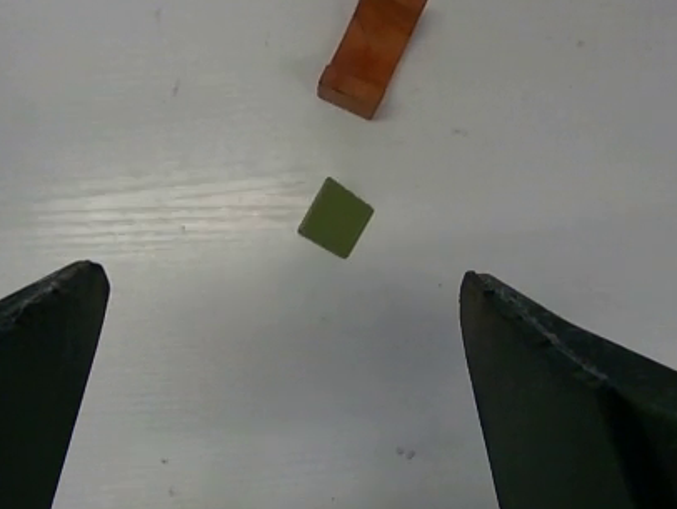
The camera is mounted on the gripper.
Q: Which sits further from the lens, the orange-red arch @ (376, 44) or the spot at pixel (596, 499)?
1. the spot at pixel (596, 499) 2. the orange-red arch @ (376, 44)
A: 2
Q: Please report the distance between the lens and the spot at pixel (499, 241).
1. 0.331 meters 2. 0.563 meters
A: 1
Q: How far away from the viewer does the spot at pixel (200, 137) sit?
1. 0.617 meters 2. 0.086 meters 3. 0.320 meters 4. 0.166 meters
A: 3
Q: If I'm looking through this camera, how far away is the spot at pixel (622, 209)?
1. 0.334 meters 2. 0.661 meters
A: 1
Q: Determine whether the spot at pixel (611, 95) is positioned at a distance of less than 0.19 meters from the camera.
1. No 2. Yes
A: 1
